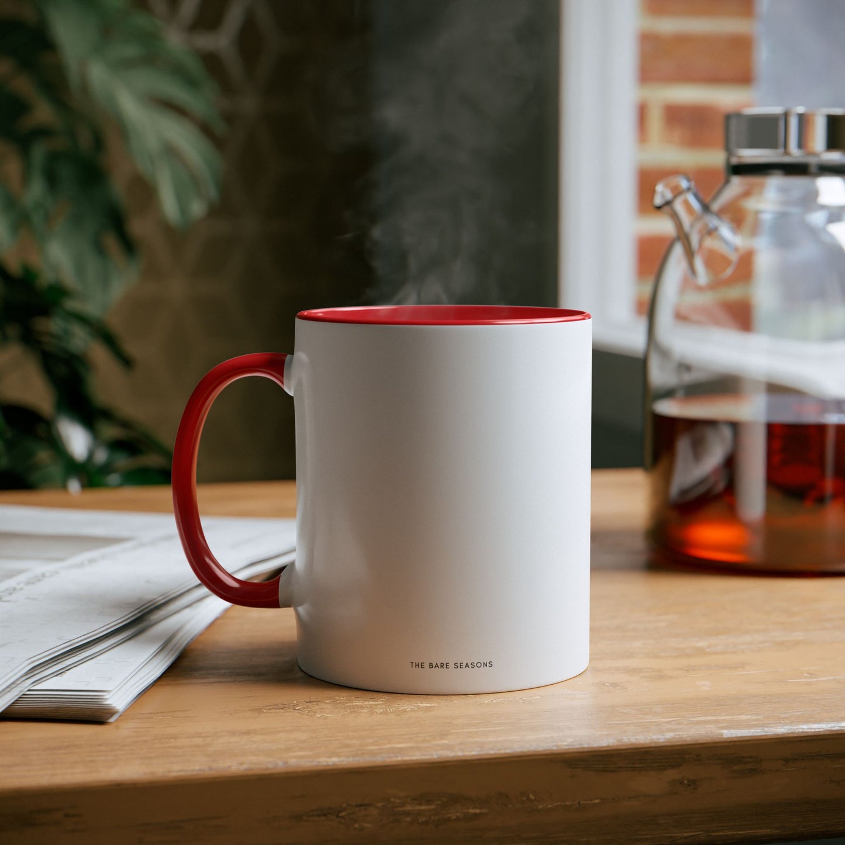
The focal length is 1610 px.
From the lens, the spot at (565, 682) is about 43.1 centimeters away.
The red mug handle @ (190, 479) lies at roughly 44.4 centimeters from the camera.
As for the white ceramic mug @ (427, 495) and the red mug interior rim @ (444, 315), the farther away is the red mug interior rim.
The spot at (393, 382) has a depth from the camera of 41.1 centimeters.
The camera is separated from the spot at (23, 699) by 40.5 centimeters.
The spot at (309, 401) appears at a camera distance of 42.6 centimeters.
